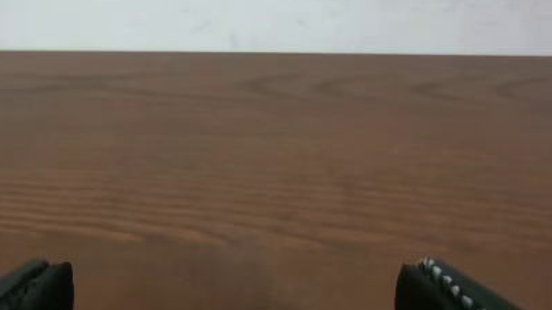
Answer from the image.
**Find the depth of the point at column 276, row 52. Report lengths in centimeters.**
About 60.2 centimeters

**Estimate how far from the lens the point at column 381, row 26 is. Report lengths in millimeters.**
About 585 millimeters

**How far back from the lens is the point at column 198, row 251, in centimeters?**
About 31.6 centimeters

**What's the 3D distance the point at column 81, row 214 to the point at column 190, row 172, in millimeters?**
About 96 millimeters

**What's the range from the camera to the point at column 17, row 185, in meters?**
About 0.364 meters

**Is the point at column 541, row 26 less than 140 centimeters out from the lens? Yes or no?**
Yes

